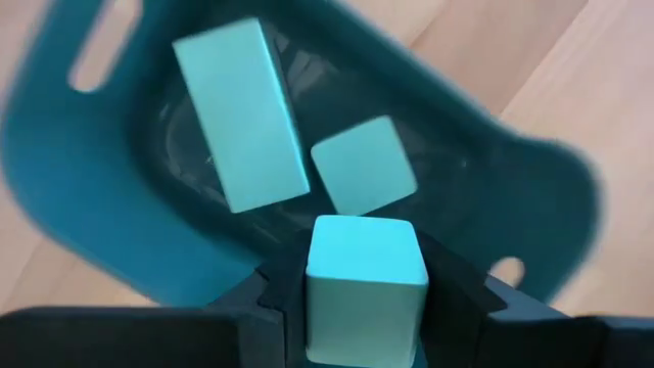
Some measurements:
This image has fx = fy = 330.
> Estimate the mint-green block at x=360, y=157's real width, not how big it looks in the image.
29 mm
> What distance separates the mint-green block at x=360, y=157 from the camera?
112 mm
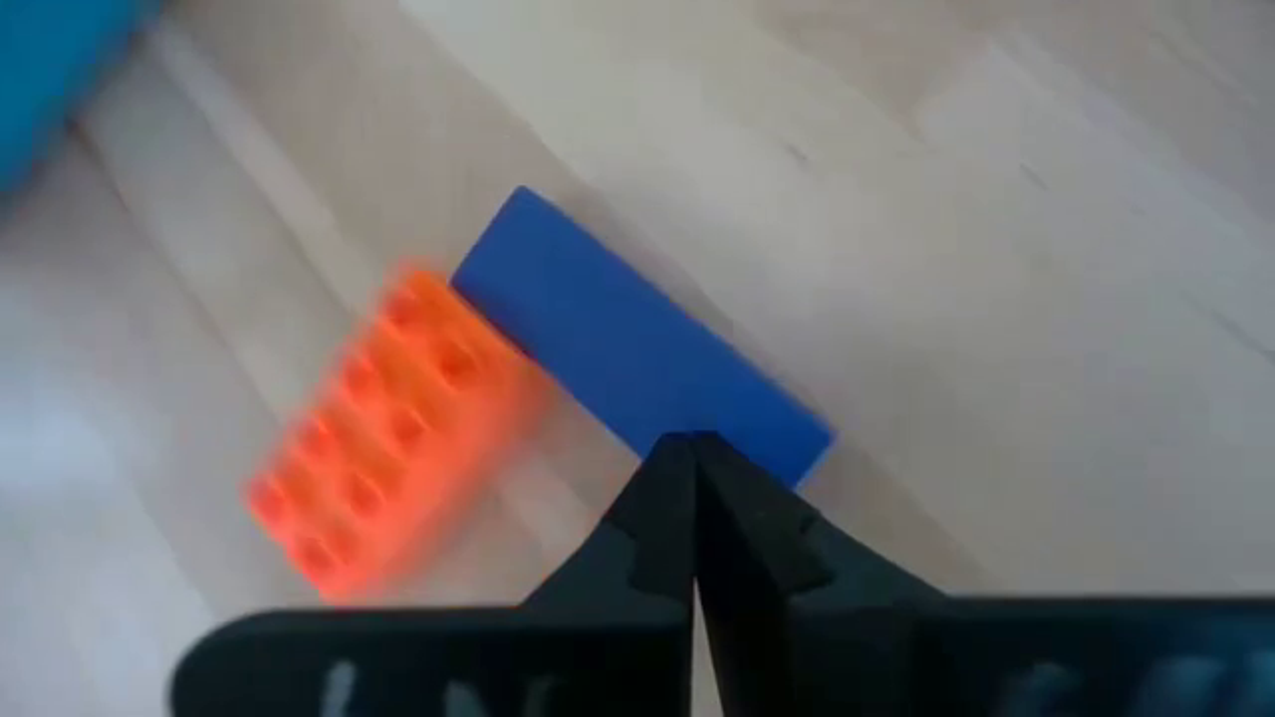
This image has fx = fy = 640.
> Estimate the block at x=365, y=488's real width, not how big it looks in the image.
34 mm
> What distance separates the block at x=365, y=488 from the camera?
112 mm
